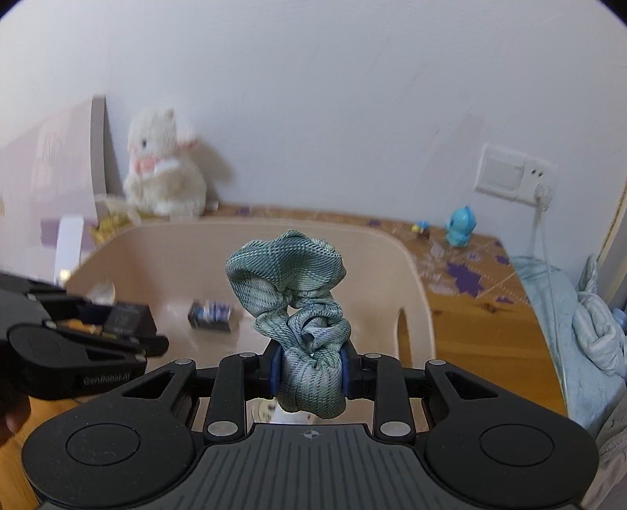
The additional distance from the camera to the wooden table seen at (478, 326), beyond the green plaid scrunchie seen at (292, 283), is 188 millimetres.
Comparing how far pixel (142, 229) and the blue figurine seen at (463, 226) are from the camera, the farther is the blue figurine seen at (463, 226).
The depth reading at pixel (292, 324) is 124 millimetres.
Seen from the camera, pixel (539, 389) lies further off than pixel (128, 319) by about 43 millimetres.
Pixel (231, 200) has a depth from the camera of 571 millimetres.
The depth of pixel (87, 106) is 425 millimetres.
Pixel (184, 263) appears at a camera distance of 301 millimetres.
